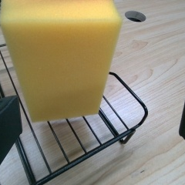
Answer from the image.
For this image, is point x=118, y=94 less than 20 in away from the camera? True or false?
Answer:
true
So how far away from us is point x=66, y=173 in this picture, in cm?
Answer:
17.4 cm
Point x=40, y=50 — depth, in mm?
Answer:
104 mm
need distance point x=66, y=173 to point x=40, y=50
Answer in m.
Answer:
0.133 m
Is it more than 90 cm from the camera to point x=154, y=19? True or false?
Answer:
false
